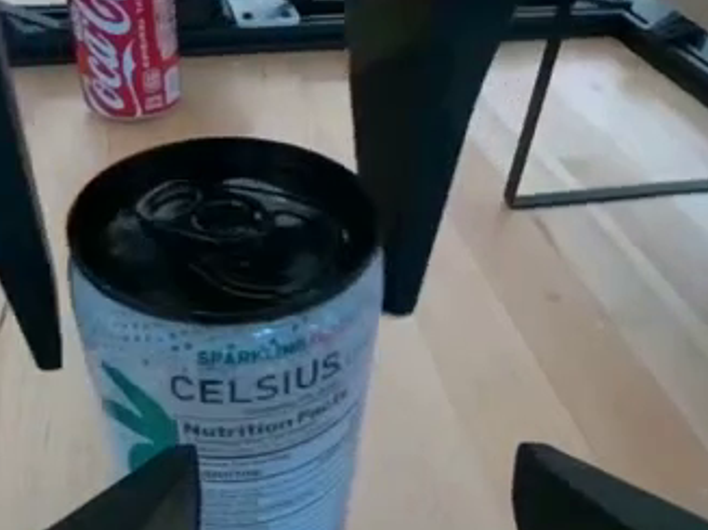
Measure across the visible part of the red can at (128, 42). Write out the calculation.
Real span ~ 6.3 cm
Edge pixels: (77, 46), (176, 40)
Span in the image = sqrt((176 - 77)**2 + (46 - 40)**2) = 99 px
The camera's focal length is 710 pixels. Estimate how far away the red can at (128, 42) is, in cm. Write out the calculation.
Distance = focal length * real span / span in the image = 710 * 6.3 / 99 = 45.2 cm
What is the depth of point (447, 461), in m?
0.278
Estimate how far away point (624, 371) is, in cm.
31.7
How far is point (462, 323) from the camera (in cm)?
33.9
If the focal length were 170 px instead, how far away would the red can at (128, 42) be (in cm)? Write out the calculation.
Distance = focal length * real span / span in the image = 170 * 6.3 / 99 = 10.8 cm
